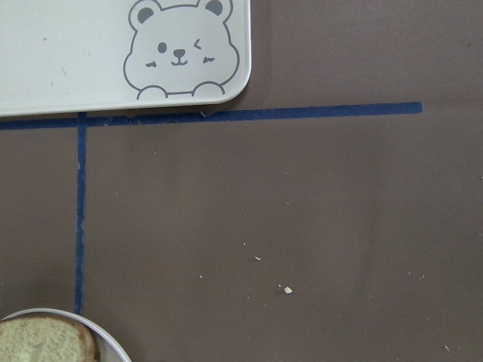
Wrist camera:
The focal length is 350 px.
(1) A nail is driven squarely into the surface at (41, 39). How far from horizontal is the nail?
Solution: about 89 degrees
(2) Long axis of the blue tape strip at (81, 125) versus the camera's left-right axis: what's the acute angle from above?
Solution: about 90 degrees
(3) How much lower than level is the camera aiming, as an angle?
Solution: about 80 degrees
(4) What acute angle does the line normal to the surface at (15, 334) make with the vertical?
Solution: about 14 degrees
